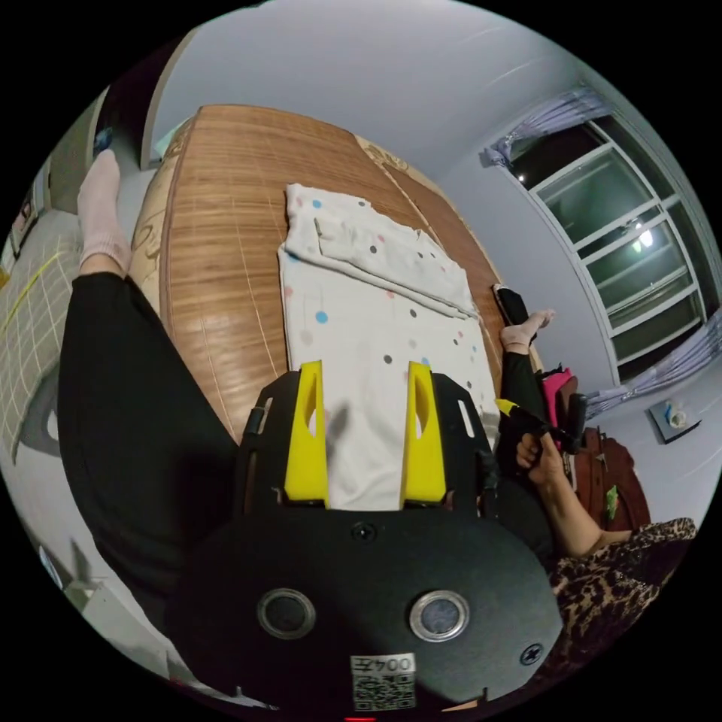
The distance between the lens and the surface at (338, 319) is 38.8 centimeters.
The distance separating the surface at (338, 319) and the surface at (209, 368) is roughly 23.6 centimeters.
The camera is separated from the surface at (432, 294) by 59.2 centimeters.
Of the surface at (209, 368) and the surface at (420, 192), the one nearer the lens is the surface at (209, 368).
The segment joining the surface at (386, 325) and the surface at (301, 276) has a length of 20.5 centimeters.
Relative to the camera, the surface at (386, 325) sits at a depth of 45.9 centimeters.
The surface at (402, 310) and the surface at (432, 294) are 16.2 centimeters apart.
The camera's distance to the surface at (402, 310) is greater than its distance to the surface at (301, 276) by 14.3 centimeters.
